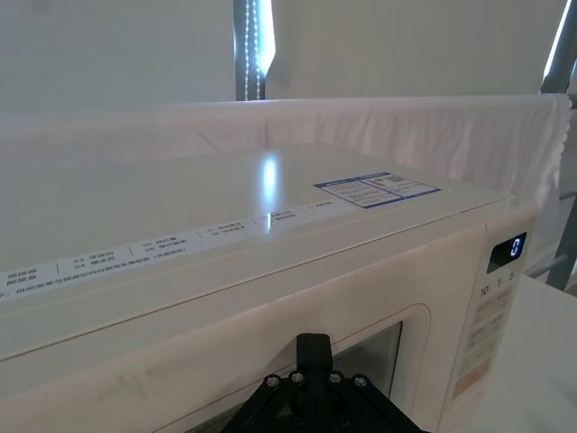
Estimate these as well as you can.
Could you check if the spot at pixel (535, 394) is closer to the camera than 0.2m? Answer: No.
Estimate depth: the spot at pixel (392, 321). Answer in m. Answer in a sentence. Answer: The spot at pixel (392, 321) has a depth from the camera of 0.218m.
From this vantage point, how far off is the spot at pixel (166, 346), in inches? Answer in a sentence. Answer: In camera coordinates, the spot at pixel (166, 346) has a depth of 5.5in.
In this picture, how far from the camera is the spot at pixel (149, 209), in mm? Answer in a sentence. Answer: The z-distance from the camera to the spot at pixel (149, 209) is 257mm.
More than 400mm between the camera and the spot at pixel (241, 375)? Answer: No.
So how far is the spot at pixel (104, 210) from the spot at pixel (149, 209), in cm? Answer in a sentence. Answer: The 3D distance between the spot at pixel (104, 210) and the spot at pixel (149, 209) comes to 3.1cm.
